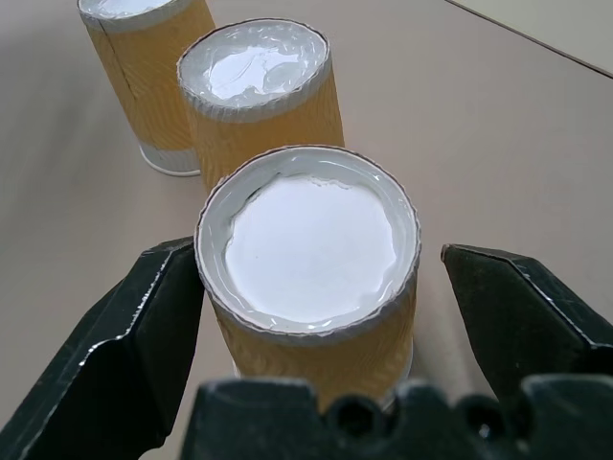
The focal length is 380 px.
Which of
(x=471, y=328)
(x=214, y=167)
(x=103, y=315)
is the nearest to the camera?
(x=103, y=315)

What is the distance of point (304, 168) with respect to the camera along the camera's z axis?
0.099 metres

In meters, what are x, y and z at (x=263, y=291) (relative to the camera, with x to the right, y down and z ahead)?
(-0.008, 0.013, 0.082)

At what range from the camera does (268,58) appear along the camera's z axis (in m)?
0.136

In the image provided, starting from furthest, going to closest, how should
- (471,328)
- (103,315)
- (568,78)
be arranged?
(568,78) → (471,328) → (103,315)

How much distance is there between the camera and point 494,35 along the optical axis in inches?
11.03

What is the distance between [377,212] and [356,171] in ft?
0.041

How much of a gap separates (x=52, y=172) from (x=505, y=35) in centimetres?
33.7

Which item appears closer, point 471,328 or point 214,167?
point 471,328

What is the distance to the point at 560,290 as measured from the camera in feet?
0.219

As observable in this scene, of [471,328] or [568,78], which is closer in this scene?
[471,328]

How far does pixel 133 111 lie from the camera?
19.9 cm

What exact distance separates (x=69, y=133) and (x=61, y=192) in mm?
60

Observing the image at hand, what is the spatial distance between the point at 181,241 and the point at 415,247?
0.054 metres

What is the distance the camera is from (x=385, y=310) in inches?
3.03

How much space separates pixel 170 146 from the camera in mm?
210

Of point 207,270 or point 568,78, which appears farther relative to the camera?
point 568,78

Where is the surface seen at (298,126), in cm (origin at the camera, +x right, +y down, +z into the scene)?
(-0.1, -3.5, 12.9)

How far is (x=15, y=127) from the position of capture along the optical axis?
0.921 feet

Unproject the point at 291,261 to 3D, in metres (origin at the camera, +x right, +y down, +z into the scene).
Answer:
(-0.002, 0.007, 0.086)

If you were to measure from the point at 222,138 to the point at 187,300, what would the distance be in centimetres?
6.9

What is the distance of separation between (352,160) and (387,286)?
0.117ft

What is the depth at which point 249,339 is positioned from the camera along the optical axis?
80 millimetres
